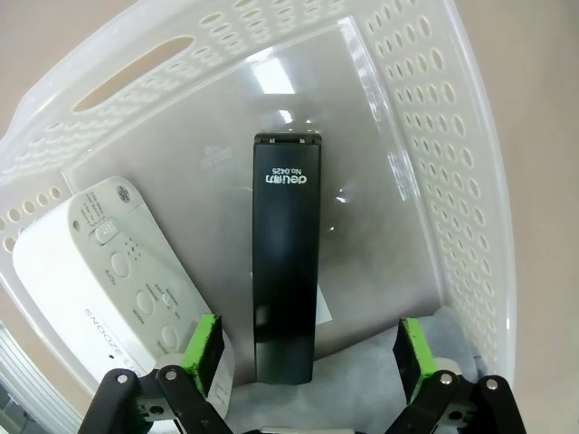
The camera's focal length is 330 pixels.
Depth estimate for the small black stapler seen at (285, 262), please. 14.3 centimetres.
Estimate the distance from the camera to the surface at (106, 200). 13.6 centimetres.
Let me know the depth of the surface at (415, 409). 7.9 centimetres.
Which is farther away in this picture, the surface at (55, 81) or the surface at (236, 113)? The surface at (236, 113).
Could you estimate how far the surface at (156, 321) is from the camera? 13.9 centimetres.
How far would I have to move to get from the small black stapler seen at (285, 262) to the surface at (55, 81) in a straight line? 12.0 centimetres.
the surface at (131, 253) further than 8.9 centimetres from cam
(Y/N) Y.
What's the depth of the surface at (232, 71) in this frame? 15.3 centimetres.
